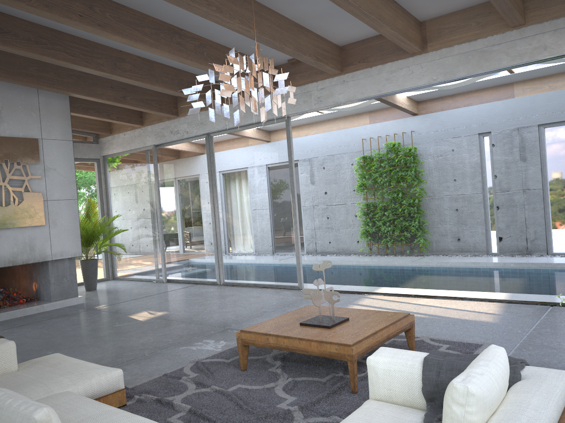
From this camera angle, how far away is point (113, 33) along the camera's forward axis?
5.37m

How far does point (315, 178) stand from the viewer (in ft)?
40.7

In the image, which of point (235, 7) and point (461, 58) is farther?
point (461, 58)

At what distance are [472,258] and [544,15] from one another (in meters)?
5.39

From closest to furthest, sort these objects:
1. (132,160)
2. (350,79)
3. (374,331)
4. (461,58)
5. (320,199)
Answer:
1. (374,331)
2. (461,58)
3. (350,79)
4. (132,160)
5. (320,199)

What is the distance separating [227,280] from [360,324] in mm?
5086

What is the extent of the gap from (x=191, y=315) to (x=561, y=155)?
7.31m

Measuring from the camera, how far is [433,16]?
599 centimetres

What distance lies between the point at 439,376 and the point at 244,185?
6.28m

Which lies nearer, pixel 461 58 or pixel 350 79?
pixel 461 58

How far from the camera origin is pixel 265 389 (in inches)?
142

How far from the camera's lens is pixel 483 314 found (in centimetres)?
533

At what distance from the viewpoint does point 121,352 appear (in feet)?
16.1

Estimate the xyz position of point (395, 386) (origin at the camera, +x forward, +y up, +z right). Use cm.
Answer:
(252, -90, 58)

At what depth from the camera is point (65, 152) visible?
7.94 meters

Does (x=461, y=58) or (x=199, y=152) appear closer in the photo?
(x=461, y=58)

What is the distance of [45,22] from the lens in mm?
5874

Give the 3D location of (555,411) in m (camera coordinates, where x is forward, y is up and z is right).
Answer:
(1.88, -0.77, 1.05)

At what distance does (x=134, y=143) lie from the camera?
392 inches

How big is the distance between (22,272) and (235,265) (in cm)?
360

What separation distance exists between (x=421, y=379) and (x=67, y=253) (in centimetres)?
685

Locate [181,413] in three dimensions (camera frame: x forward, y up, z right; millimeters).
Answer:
(3289, -1359, -677)

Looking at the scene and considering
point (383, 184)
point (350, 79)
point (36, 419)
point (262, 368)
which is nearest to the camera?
point (36, 419)
